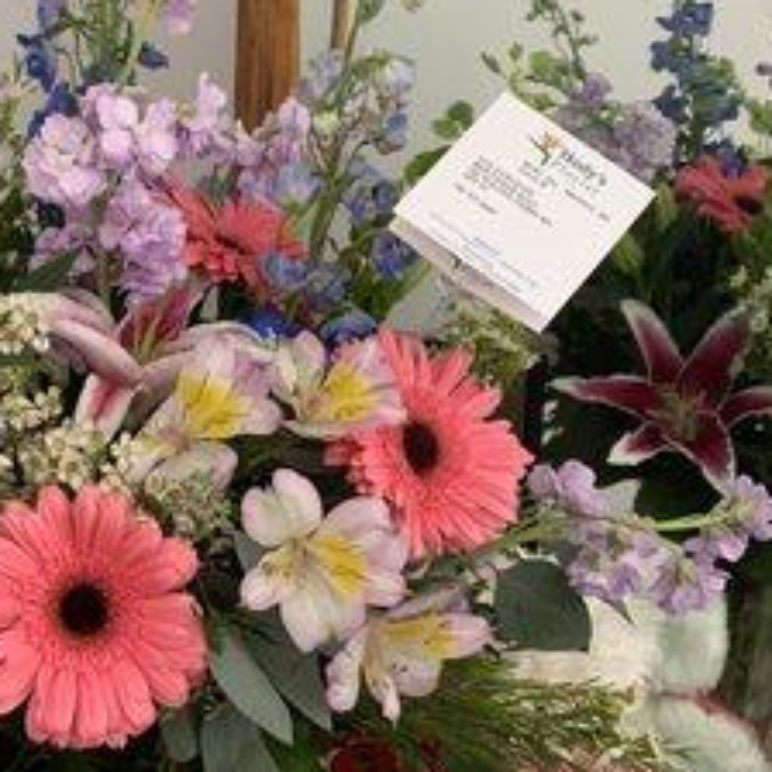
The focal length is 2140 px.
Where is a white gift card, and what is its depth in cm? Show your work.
Position in the image: (518, 211)
Edge pixels: (394, 222), (653, 194)
Span in the image = √((653 - 394)² + (222 - 194)²) = 261 px
Actual span ≈ 11.6 cm
Distance = focal length · actual span / span in the image = 2140 · 11.6 / 261 = 95.1 cm
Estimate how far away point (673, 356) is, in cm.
115.8
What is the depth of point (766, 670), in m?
1.248
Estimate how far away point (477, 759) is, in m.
0.959
